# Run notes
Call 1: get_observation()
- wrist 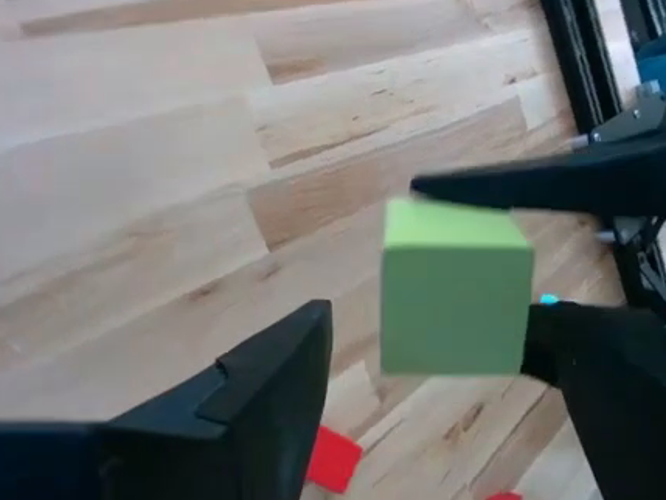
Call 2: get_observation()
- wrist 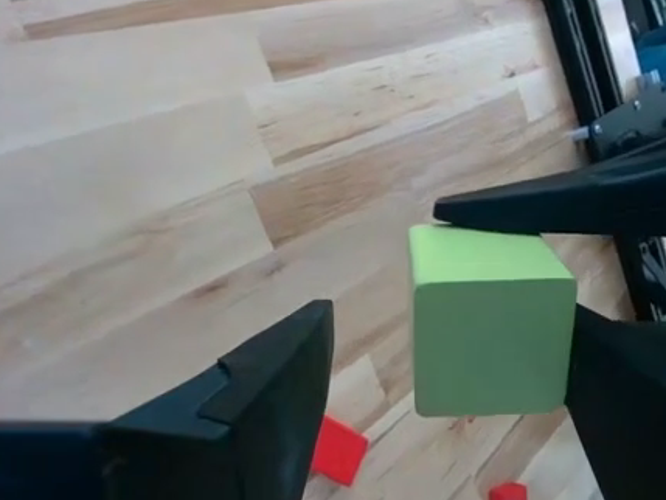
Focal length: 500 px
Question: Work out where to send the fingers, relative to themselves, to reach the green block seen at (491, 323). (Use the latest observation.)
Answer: 0.6 cm right, 0.8 cm up, 1.2 cm back.

